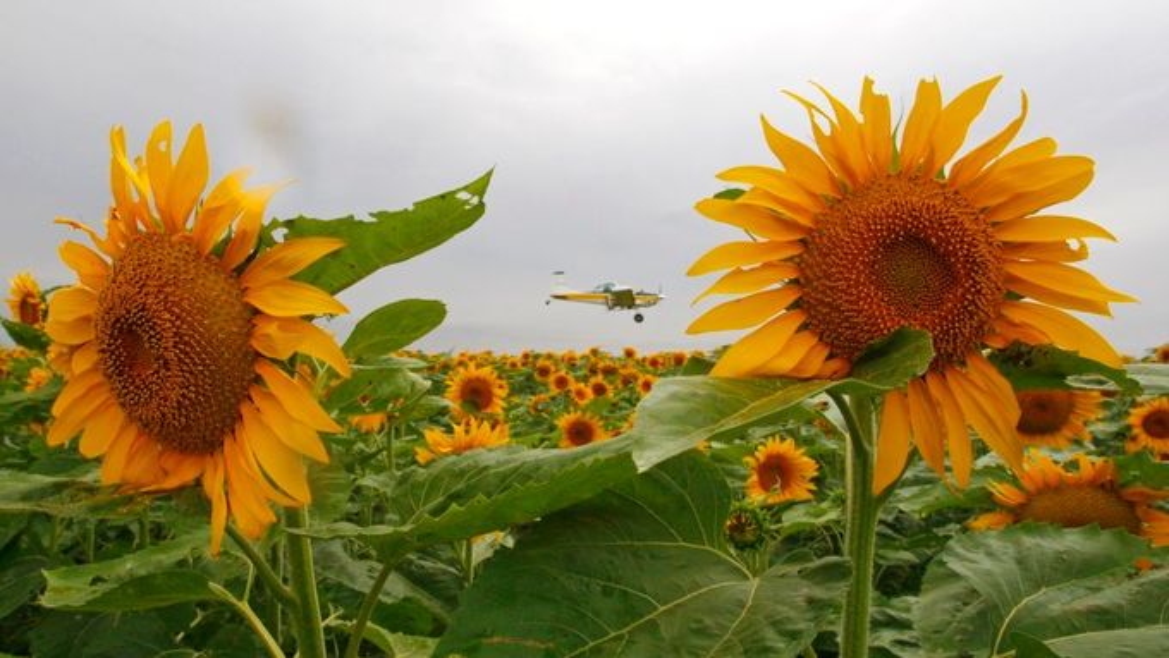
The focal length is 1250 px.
How broad is the large sunflower at (906, 263)?
(a) 0.149 metres (b) 0.087 metres (c) 0.255 metres (d) 0.050 metres
=> c
how big is the yellow petal at (1064, 280) lengthwise
(a) 0.051 metres (b) 0.032 metres (c) 0.021 metres (d) 0.079 metres
=> d
Guess the length of the sunflower petal at (1063, 330).
(a) 0.074 metres (b) 0.127 metres
=> a
